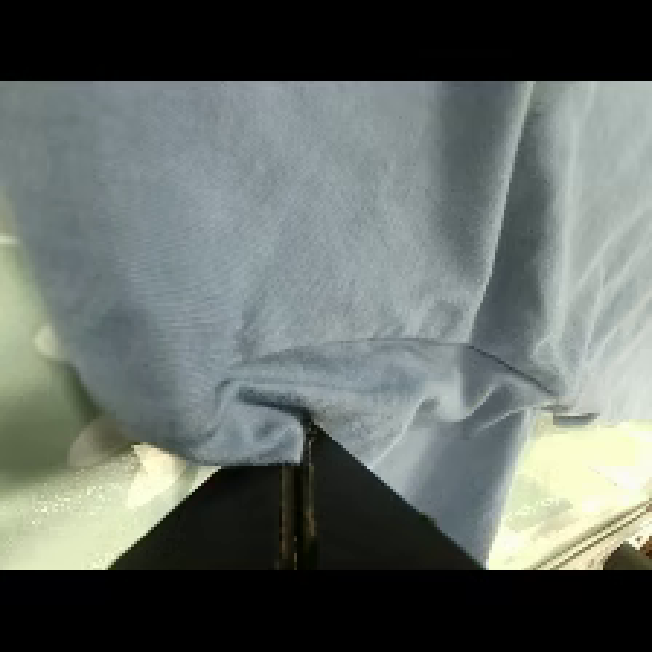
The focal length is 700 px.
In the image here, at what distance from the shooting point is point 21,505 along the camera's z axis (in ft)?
0.410
